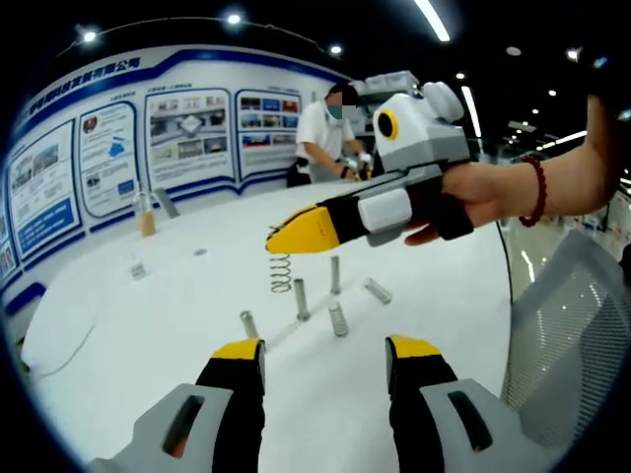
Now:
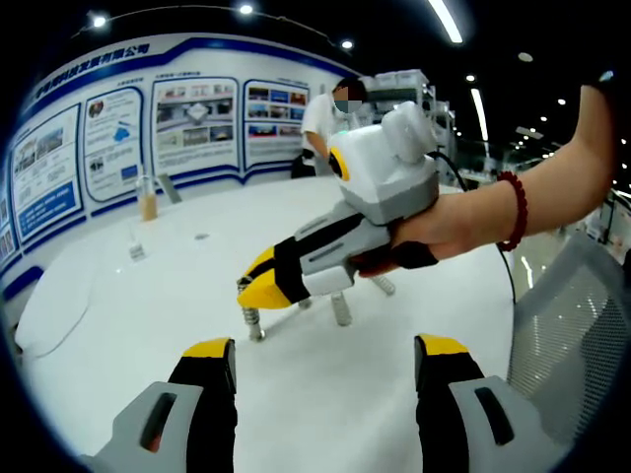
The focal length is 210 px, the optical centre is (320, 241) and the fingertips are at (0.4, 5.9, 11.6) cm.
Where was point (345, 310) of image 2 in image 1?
[342, 321]
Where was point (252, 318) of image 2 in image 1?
[252, 334]
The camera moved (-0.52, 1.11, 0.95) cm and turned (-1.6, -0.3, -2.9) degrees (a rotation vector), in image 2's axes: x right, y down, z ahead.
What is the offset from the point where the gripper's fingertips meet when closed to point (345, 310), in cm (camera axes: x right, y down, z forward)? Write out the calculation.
Same point in image 1: (342, 321)
Lens distortion: small
Corrected for the turn = (342, 321) rotated by (1.6, 0.3, 2.9) degrees = (339, 315)
Parallax in x = 339 - 345 = -6 px, too small to triangulate
Depth by eye ~ 23.7 cm
Right of the camera ~ 2.9 cm
Down from the camera ~ 8.1 cm
From the fingertips = (right, down, depth) - fingertips = (2.9, 8.1, 23.7) - (0.4, 5.9, 11.6) = (2.5, 2.2, 12.1) cm
Between the fingers? no
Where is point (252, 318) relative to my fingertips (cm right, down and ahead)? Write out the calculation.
Same point in image 1: (252, 334)
Lens distortion: too large to triangulate
Depth by eye ~ 18.5 cm
Right of the camera ~ -6.6 cm
Down from the camera ~ 7.5 cm
From the fingertips = (right, down, depth) - fingertips = (-6.6, 7.5, 18.5) - (0.4, 5.9, 11.6) = (-7.0, 1.6, 6.9) cm
Between the fingers? no
